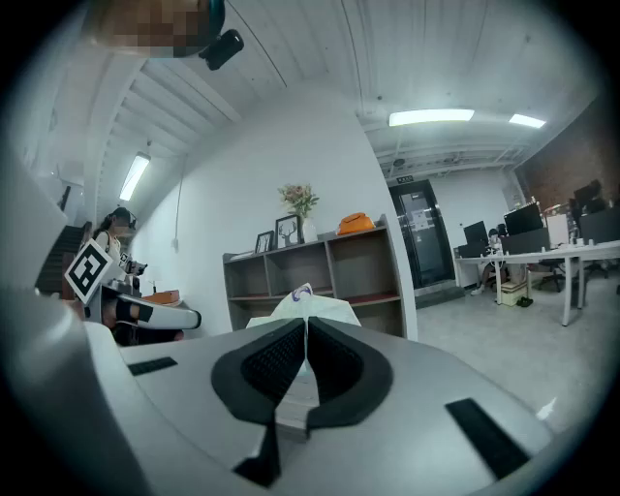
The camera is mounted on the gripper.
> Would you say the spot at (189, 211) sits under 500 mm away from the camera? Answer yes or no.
No
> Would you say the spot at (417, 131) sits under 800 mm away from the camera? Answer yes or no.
No
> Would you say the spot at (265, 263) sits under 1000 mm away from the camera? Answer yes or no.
Yes
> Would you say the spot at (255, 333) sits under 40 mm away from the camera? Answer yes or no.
No
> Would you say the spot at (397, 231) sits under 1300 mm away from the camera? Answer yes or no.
Yes
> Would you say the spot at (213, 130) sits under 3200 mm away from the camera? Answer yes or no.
Yes
